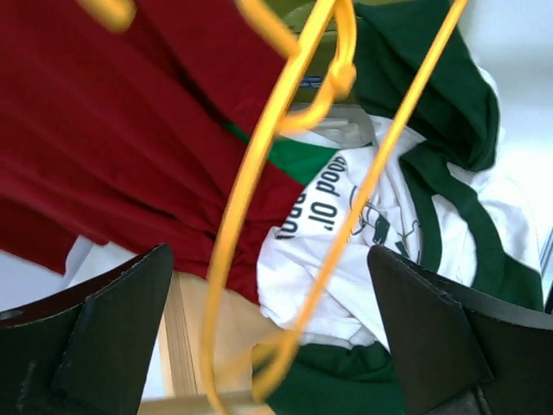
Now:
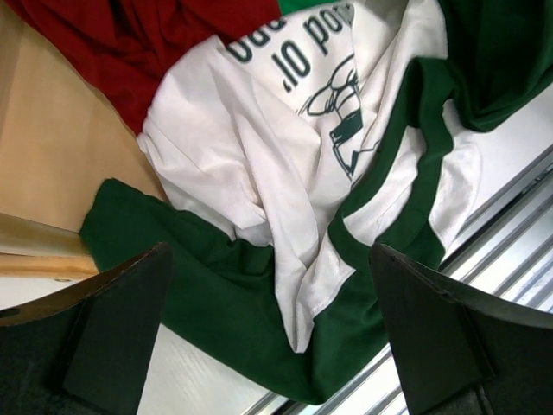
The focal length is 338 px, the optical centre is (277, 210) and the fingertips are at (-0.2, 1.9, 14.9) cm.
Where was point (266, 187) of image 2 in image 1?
[348, 302]
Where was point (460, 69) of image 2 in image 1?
[438, 140]
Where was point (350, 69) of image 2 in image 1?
[357, 196]
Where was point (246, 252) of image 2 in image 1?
[362, 353]
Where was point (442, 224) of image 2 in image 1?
[519, 249]
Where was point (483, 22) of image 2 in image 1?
[424, 114]
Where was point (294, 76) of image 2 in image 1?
[329, 219]
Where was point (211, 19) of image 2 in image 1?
[266, 217]
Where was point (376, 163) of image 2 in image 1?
[425, 236]
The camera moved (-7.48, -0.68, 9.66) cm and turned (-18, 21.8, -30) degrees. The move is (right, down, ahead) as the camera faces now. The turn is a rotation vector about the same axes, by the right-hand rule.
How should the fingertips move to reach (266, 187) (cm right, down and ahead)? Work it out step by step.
Same point in image 1: (348, 302)
Lens distortion: small
Without the rotation = (348, 302) rotated by (18, -21.8, 30) degrees = (195, 187)
Parallax in x = 195 - 266 = -71 px
Pixels from centre = 195 - 277 = -82 px
Depth = (focal length * move right - pixels from centre * move ahead) / parallax = (338 * (-7.48) - (-82) * 9.66) / (-71) = (-2528.24 - (-792.12)) / (-71) = -1736.12 / (-71) = 24.5 cm
Right of the camera = (x - centre x) * depth / focal length = (266 - 277) * 24.5 / 338 = -0.8 cm
Down from the camera = (y - centre y) * depth / focal length = (187 - 210) * 24.5 / 338 = -1.7 cm
From the fingertips = (right, down, depth) - fingertips = (-0.8, -1.7, 24.5) - (-0.2, 1.9, 14.9) = (-0.6, -3.6, 9.6) cm
If I closed now, would that point be between the fingertips? no
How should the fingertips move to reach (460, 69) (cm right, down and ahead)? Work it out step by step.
Same point in image 1: (438, 140)
Lens distortion: small
Without the rotation = (438, 140) rotated by (18, -21.8, 30) degrees = (349, 96)
Parallax in x = 349 - 460 = -111 px
Pixels from centre = 349 - 277 = 72 px
Depth = (focal length * move right - pixels from centre * move ahead) / parallax = (338 * (-7.48) - 72 * 9.66) / (-111) = (-2528.24 - 695.52) / (-111) = -3223.76 / (-111) = 29.0 cm
Right of the camera ≈ 15.9 cm
Down from the camera ≈ -12.3 cm
From the fingertips = (right, down, depth) - fingertips = (15.9, -12.3, 29.0) - (-0.2, 1.9, 14.9) = (16.1, -14.2, 14.1) cm
If I closed now, would that point be between the fingertips? no
